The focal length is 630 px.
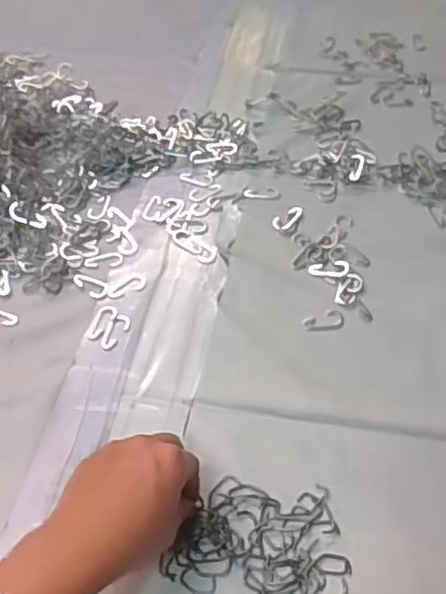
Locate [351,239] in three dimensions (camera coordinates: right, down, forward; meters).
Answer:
(0.128, -0.057, 0.631)

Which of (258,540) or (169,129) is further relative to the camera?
(169,129)

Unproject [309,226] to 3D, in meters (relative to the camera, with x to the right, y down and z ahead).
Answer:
(0.088, -0.072, 0.642)

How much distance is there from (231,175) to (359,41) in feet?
1.101

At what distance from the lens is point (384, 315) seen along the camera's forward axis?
0.570 meters

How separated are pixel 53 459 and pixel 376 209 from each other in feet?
1.320

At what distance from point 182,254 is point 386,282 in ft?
0.650

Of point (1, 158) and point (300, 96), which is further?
point (300, 96)

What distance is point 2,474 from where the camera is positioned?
475 mm

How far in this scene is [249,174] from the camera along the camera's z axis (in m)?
0.699

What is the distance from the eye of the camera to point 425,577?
428 millimetres

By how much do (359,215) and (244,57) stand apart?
33.7cm

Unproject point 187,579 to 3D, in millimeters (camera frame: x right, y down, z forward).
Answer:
(-24, 191, 420)

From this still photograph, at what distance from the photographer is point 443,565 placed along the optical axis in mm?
434

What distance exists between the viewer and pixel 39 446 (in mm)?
487

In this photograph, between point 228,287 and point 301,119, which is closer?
point 228,287

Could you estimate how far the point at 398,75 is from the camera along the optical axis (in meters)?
0.819

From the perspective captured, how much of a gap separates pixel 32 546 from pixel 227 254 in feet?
1.158

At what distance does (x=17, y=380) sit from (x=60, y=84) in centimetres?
45.1

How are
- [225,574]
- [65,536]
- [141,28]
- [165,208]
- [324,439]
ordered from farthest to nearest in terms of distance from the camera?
[141,28] > [165,208] > [324,439] > [225,574] > [65,536]

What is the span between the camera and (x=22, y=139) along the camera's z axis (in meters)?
0.713

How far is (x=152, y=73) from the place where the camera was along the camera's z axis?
843mm

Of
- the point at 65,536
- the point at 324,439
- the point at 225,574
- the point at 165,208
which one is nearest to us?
the point at 65,536
